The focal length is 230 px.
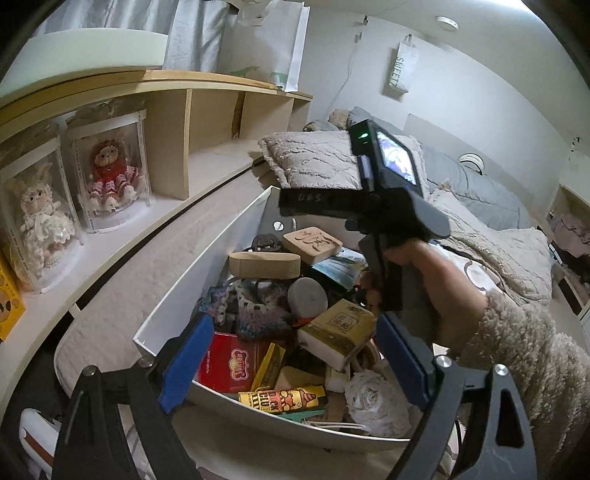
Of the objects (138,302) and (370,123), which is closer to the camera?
(370,123)

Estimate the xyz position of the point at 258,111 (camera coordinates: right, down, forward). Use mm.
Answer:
(-160, -671, 907)

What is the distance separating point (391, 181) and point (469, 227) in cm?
73.1

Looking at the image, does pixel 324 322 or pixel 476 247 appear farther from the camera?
pixel 476 247

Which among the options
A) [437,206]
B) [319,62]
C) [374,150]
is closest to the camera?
[374,150]

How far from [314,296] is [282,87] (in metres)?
0.75

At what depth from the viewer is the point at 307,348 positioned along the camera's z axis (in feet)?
0.67

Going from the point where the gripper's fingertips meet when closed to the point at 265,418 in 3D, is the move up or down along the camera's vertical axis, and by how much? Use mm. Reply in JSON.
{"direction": "down", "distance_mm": 77}

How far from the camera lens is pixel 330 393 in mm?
183

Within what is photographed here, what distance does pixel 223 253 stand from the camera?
259 millimetres

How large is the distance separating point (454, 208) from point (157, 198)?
0.98m

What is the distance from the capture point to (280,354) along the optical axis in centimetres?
20.0

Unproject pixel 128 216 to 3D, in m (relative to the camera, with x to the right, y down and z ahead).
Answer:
(-0.327, -0.075, 0.365)

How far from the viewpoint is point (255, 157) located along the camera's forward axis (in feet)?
2.54

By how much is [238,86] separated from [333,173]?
0.35m

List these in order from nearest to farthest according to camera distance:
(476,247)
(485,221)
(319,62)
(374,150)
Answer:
1. (374,150)
2. (476,247)
3. (485,221)
4. (319,62)

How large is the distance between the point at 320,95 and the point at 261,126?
458 millimetres

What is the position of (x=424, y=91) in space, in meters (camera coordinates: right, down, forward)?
(0.739, -0.914, 0.864)

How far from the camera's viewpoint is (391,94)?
37.34 inches

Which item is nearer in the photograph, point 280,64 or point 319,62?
point 280,64

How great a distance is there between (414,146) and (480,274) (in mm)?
579

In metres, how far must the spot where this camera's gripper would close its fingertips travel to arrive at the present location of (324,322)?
0.09

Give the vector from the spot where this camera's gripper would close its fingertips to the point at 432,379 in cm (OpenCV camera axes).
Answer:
(4.9, 0.9, -7.1)

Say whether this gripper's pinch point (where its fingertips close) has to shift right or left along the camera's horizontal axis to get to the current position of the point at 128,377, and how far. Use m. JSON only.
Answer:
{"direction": "left", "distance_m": 0.059}

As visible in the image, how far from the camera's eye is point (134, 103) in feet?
0.90

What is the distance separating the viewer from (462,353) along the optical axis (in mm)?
128

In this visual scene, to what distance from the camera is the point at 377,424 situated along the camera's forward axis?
0.15 meters
